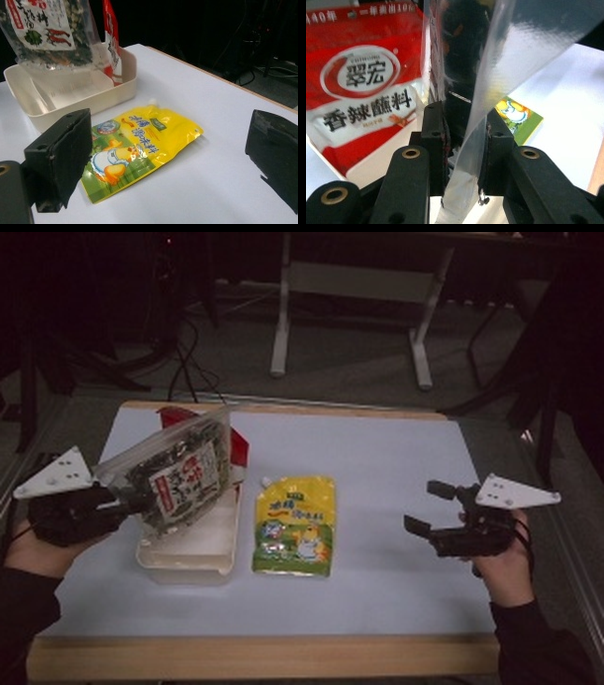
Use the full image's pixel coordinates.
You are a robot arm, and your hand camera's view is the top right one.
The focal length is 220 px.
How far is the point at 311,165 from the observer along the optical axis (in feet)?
0.99

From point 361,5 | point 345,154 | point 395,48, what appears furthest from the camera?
point 345,154

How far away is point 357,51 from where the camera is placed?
212 mm

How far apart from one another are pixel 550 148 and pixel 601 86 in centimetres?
23.3

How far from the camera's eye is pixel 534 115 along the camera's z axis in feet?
1.27

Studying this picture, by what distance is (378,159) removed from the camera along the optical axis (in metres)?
0.29

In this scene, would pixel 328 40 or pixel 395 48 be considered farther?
pixel 395 48

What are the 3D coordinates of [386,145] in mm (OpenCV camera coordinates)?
(-98, 47, 300)

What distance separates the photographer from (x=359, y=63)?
0.22 m

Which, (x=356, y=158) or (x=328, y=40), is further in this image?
(x=356, y=158)

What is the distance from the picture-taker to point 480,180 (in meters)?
0.09

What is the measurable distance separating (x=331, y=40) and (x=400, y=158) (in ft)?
0.58

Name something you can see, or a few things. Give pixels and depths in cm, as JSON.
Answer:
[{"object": "red seasoning pouch", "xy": [350, 83], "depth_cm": 23.0}]

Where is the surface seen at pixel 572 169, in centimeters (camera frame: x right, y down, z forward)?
(17.6, 8.7, 33.6)

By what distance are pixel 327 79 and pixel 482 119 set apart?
0.20 m

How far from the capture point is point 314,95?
0.21 metres

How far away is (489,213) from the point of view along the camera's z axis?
0.891 ft
